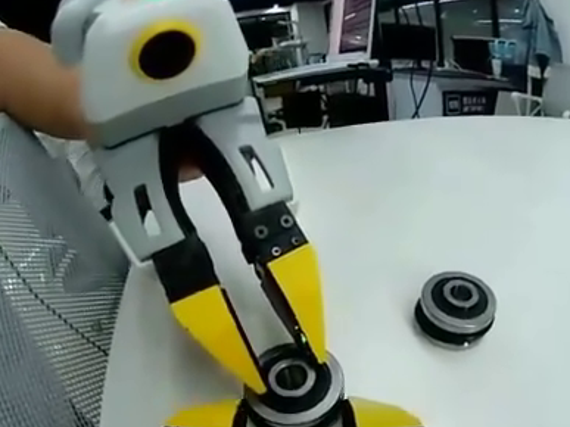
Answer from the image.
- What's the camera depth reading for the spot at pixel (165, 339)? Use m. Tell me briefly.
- Close to 0.163 m.
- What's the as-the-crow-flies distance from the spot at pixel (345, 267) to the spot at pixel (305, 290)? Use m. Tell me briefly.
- Estimated: 0.084 m.
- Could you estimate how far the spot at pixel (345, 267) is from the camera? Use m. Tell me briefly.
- Roughly 0.198 m.
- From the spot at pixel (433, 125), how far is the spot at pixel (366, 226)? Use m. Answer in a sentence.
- They're about 0.381 m apart.
